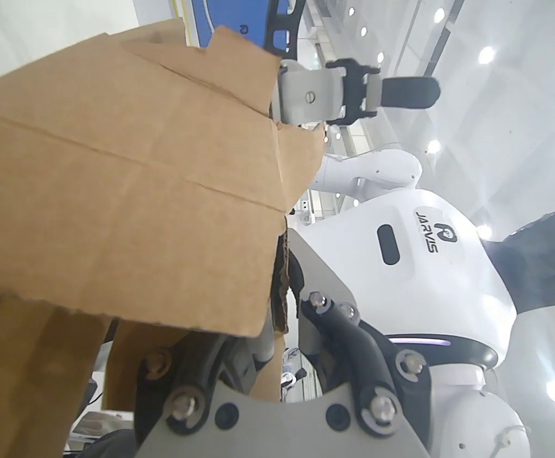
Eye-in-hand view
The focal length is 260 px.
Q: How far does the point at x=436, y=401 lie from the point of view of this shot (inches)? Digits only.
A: 12.6
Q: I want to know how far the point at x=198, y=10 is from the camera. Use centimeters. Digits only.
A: 245.7
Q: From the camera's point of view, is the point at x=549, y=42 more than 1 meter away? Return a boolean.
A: true
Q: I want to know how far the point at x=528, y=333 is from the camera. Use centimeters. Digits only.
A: 314.5
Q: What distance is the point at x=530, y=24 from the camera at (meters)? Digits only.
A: 3.049
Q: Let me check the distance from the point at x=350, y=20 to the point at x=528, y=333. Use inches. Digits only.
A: 281.1
